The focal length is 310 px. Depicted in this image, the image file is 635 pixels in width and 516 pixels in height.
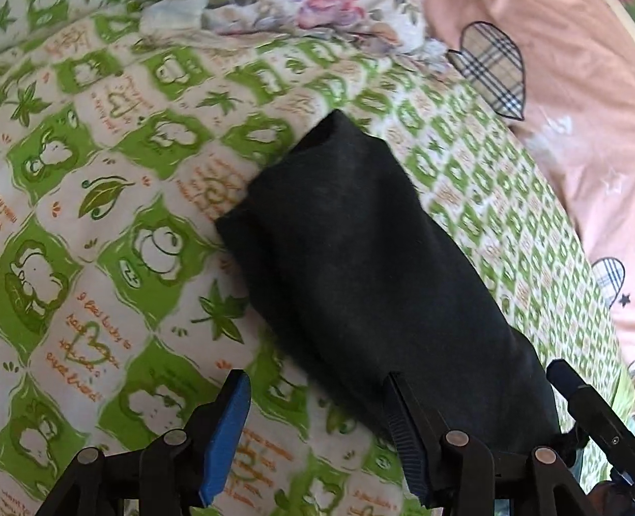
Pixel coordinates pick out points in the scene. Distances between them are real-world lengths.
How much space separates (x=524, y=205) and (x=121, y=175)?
1.568 ft

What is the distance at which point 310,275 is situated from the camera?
12.3cm

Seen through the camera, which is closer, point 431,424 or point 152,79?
point 431,424

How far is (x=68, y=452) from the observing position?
0.07m

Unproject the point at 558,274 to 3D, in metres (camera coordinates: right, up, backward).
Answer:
(0.407, -0.013, -0.417)

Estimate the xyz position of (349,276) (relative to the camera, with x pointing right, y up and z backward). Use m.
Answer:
(0.014, -0.008, -0.136)

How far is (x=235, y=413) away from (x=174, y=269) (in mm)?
64

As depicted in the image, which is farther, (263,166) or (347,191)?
(263,166)

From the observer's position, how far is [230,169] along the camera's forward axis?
5.95 inches

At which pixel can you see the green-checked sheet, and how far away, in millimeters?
(68, 260), 92 millimeters

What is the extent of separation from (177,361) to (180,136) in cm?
10.8

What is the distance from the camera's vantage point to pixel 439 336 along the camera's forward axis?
166mm

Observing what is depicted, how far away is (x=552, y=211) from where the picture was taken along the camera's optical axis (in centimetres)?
44.0

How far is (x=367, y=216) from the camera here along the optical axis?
15.1 cm

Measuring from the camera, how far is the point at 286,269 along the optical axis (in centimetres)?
12.4

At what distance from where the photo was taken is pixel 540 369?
226mm

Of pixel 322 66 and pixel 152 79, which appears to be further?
pixel 322 66

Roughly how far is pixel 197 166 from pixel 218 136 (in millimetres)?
25
